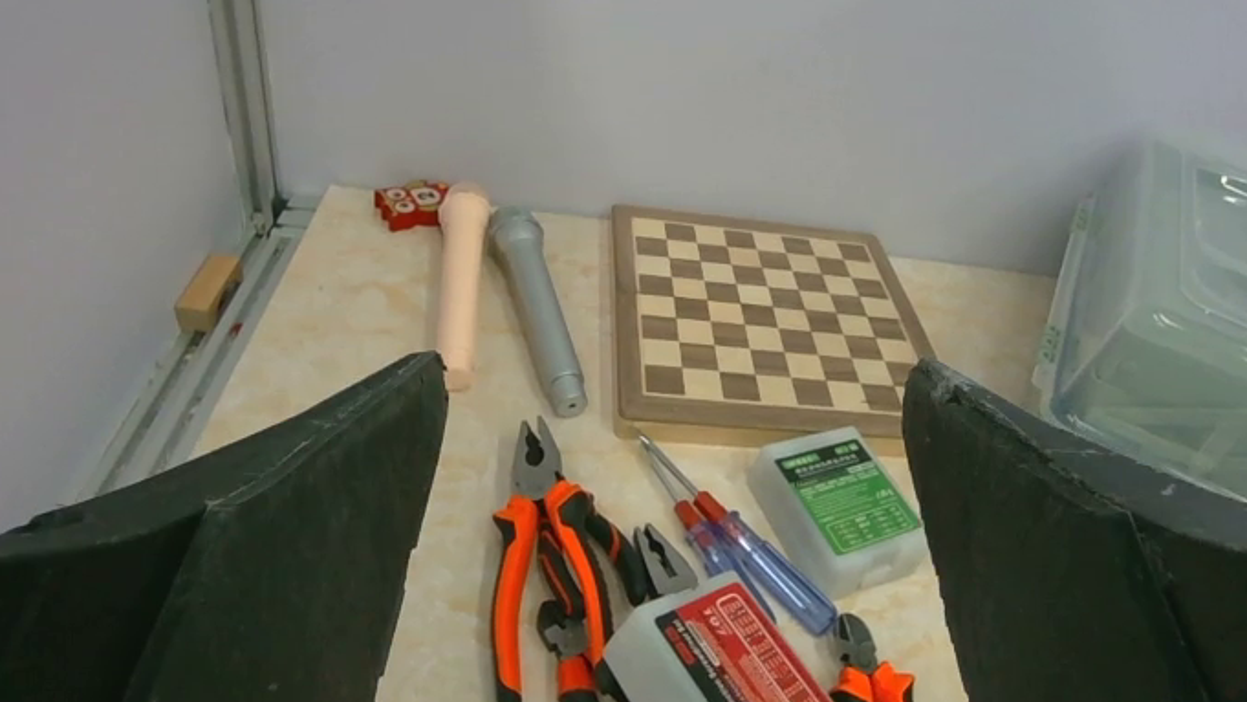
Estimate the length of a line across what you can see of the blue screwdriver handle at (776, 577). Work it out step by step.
Physical size ≈ 9.7 cm
Edge pixels: (716, 521), (830, 628)
Size in the image = √((830 - 716)² + (628 - 521)²) = 156 px
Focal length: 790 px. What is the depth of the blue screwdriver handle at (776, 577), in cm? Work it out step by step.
Distance from the camera = focal length × physical size / size in the image = 790 × 9.7 / 156 = 49.1 cm
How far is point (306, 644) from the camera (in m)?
0.094
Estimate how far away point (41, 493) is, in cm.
49.4
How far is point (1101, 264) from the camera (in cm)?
63.0
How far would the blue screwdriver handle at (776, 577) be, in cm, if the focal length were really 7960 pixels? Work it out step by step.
Distance from the camera = focal length × physical size / size in the image = 7960 × 9.7 / 156 = 494.9 cm
